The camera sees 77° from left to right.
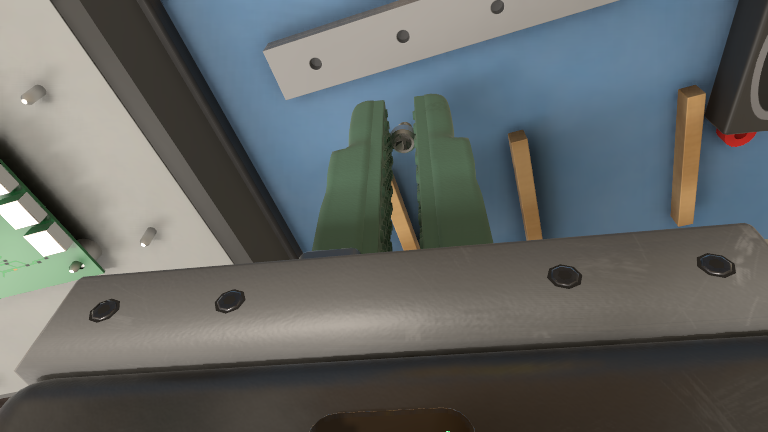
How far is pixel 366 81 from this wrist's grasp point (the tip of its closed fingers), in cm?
7.8

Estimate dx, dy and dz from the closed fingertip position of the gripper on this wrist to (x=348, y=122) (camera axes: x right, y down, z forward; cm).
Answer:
(-2.4, -1.7, 8.2)

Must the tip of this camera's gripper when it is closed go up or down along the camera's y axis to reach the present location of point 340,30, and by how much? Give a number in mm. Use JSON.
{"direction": "up", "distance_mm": 48}

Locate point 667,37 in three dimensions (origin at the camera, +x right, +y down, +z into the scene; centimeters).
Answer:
(12.5, -7.9, 21.5)

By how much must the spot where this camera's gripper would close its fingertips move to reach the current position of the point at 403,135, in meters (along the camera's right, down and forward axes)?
(0.000, 0.004, -0.004)

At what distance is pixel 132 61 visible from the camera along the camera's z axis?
20.0cm

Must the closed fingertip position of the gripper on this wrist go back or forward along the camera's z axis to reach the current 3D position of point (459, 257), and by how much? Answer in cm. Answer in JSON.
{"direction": "back", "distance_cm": 8.5}

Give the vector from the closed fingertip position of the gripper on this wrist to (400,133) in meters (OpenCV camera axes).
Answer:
(-0.001, 0.004, -0.005)

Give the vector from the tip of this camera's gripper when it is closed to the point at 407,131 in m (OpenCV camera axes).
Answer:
(0.002, 0.003, -0.005)

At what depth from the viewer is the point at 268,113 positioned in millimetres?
241

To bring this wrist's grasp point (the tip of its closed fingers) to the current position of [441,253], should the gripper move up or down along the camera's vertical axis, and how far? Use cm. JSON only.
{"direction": "down", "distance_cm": 3.6}

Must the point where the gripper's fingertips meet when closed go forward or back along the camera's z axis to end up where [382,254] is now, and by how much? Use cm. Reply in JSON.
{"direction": "back", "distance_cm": 8.2}

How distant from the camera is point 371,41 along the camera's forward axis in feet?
0.68

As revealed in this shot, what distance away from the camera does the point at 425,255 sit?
0.08 meters

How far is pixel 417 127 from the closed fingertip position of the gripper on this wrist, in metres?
0.02

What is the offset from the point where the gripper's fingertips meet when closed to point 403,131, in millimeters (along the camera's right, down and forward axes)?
(0, 3, -5)

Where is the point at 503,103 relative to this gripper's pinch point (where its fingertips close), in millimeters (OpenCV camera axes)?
(52, -24, 75)
